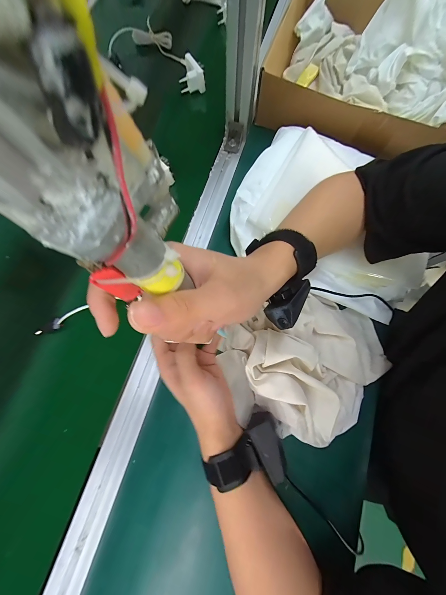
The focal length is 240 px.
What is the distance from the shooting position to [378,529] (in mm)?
419

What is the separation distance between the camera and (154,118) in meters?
0.638

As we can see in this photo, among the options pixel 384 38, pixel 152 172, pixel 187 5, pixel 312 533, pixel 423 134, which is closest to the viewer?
pixel 152 172

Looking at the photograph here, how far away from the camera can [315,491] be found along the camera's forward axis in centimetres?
29.0

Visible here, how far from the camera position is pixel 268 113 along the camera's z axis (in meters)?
0.423

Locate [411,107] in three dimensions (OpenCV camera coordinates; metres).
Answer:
(0.309, -0.311, 0.388)

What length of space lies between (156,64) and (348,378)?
75.1cm

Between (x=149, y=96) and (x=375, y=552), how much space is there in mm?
1059

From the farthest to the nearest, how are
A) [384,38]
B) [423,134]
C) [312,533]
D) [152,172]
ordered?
1. [384,38]
2. [423,134]
3. [312,533]
4. [152,172]

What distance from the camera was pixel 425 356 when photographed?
0.254 meters

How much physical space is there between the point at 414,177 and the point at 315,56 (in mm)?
379

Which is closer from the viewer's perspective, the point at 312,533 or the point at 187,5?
the point at 312,533

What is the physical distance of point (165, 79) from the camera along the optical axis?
1.834 feet

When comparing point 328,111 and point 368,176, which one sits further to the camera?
point 328,111

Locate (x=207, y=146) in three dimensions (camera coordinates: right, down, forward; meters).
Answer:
(-0.043, -0.421, 0.659)

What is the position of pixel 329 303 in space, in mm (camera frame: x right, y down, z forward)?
(160, 8, 355)

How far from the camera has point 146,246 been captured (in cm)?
10.8

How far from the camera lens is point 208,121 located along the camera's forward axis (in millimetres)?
598

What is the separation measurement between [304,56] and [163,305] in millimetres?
578

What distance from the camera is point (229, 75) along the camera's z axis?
0.357 metres

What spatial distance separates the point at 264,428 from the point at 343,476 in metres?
0.139

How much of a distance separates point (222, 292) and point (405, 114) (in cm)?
50.0
